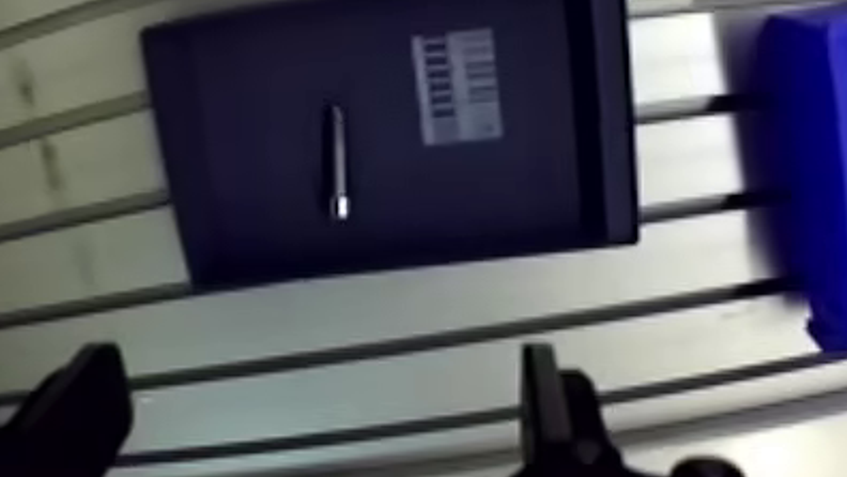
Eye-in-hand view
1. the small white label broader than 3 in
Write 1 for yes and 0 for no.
0
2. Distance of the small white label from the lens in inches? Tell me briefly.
About 14.2 in from the camera.
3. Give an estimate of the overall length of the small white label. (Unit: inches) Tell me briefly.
Around 2.0 in, longest side.
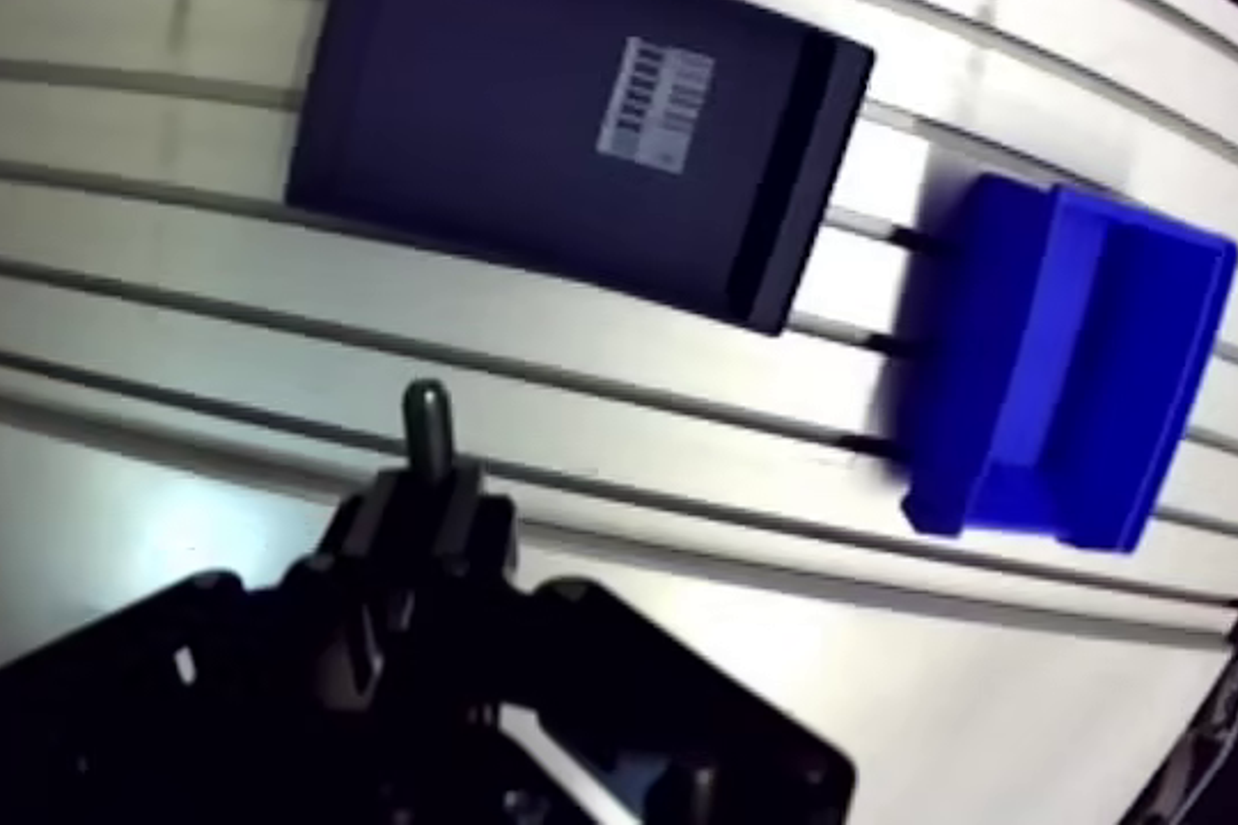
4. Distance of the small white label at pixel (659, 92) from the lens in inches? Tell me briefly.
About 13.3 in from the camera.
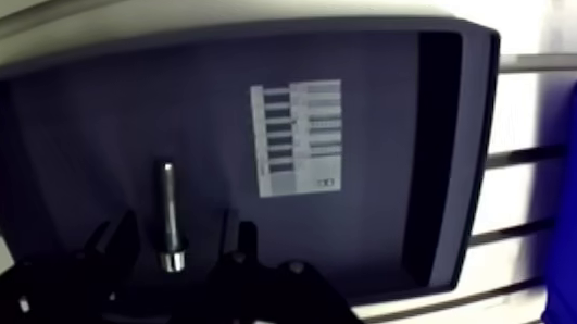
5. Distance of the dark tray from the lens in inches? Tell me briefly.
About 6.4 in from the camera.
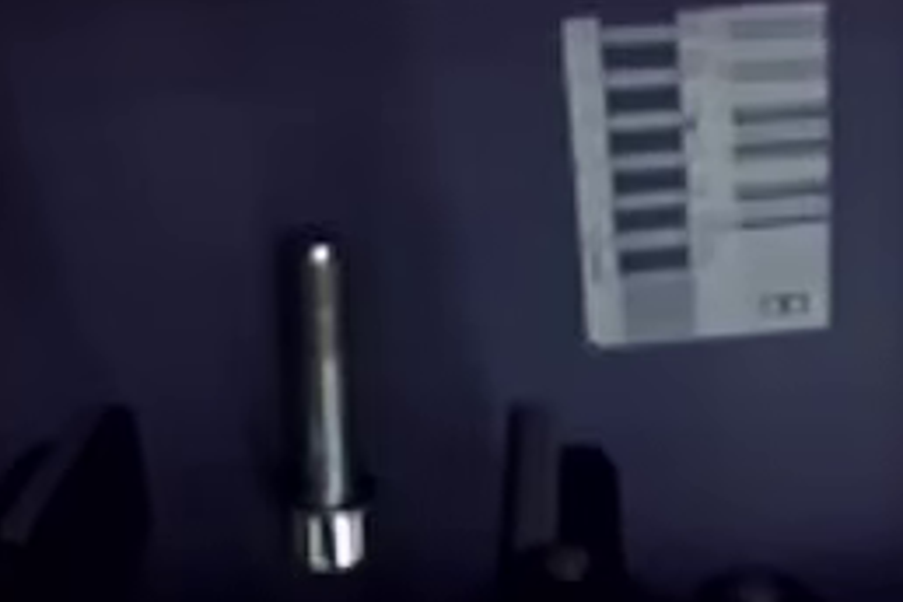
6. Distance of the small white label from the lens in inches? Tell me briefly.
About 7.2 in from the camera.
